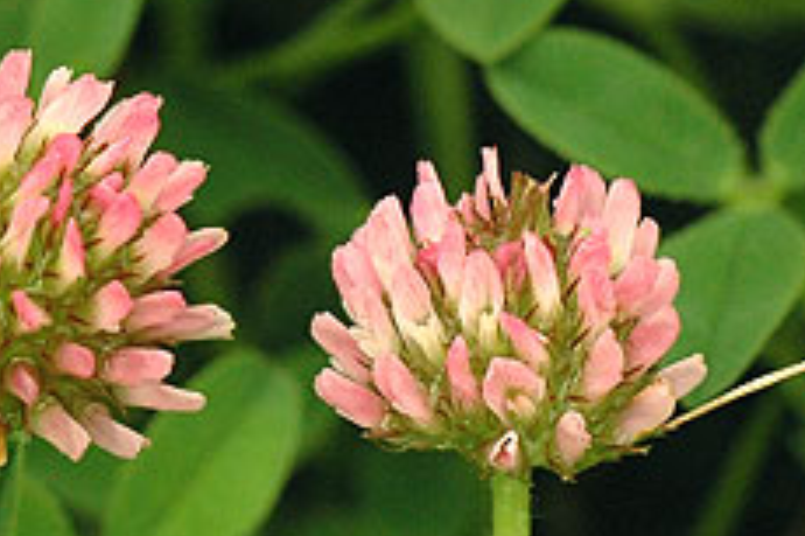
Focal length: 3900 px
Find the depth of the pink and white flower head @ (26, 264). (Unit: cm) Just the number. 14.2
